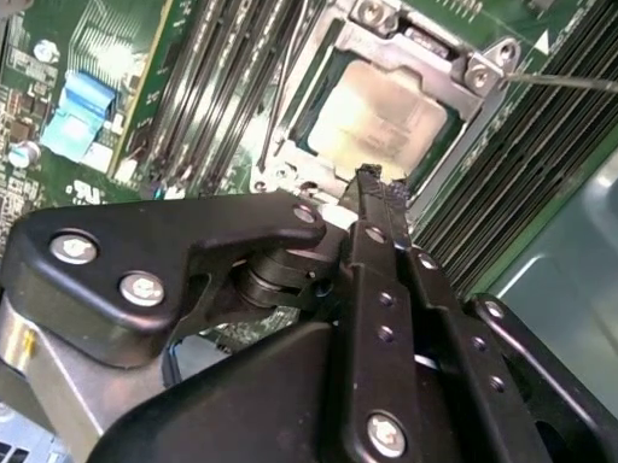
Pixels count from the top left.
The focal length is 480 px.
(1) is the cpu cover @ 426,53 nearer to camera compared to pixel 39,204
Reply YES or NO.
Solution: YES
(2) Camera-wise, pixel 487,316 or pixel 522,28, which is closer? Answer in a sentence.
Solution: Checking pixel 487,316 against pixel 522,28, the one with less depth is pixel 487,316.
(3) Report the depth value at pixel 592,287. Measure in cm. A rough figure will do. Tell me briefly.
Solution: The photo places pixel 592,287 at a depth of 17 centimeters.
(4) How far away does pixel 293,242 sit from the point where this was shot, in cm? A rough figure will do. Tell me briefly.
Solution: The scene depth at pixel 293,242 is 11 centimeters.
